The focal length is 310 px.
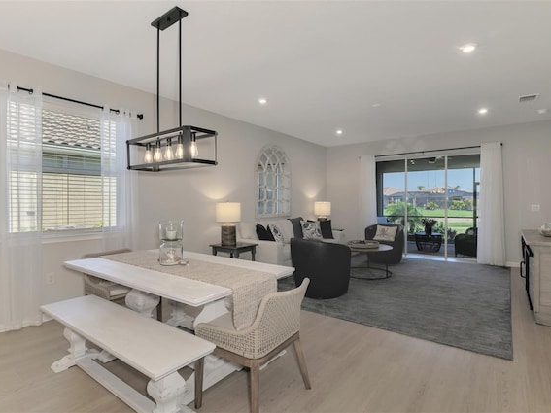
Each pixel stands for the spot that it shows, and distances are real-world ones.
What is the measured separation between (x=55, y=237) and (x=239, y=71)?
264cm

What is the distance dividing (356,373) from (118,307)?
189 centimetres

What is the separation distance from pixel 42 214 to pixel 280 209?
13.2 feet

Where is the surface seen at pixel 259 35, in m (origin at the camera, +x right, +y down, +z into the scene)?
(-0.13, -1.46, 2.66)

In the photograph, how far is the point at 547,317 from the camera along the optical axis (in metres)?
3.06

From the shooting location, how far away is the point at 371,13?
2.32 m

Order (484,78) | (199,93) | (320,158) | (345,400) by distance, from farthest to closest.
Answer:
1. (320,158)
2. (199,93)
3. (484,78)
4. (345,400)

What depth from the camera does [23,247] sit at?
10.2 ft

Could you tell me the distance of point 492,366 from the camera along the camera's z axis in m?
2.33

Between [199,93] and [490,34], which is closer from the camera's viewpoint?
[490,34]

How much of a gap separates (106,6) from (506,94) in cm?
459

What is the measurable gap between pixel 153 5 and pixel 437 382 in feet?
11.0

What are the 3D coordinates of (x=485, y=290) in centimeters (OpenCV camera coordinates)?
(294, 117, 427)

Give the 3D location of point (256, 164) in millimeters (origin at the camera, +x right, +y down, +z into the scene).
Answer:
(-351, -766, 5728)

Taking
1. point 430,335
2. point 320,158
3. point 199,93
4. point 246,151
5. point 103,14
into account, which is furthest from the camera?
point 320,158

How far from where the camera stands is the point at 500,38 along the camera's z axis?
263 cm

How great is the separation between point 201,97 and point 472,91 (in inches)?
139

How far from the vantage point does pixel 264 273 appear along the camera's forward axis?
223 centimetres

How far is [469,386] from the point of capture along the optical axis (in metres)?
2.09

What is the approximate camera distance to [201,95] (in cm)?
418

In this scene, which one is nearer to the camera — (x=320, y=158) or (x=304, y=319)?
(x=304, y=319)

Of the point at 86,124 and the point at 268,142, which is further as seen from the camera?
the point at 268,142

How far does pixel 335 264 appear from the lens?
382cm
